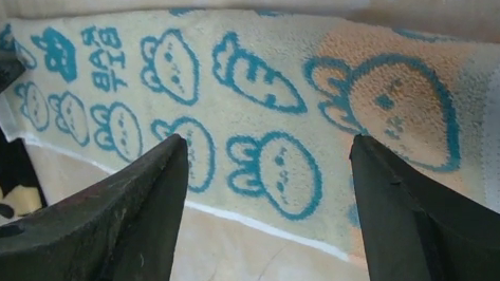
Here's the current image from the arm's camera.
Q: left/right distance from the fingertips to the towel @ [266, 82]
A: Left by 0.5cm
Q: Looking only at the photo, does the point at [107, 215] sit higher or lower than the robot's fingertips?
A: Lower
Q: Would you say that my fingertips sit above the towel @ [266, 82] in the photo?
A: No
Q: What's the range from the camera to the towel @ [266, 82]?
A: 22.8cm
